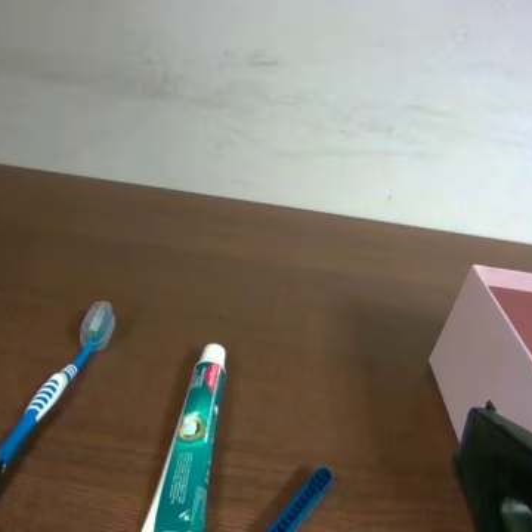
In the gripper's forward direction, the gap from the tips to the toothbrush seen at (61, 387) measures 16.8 cm.
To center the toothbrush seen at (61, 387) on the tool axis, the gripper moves 10.8 cm to the left and 13.0 cm down.
